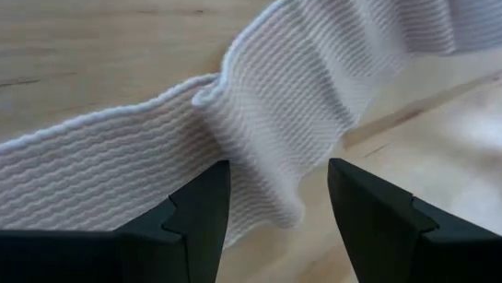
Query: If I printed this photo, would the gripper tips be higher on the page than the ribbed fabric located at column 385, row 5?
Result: No.
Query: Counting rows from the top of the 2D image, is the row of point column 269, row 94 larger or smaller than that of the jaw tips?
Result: The row number is smaller for point column 269, row 94.
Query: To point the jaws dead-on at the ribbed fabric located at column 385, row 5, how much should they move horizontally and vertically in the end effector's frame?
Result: Shift 57 mm to the right and 58 mm up.
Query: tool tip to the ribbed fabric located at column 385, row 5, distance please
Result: It measures 102 mm.
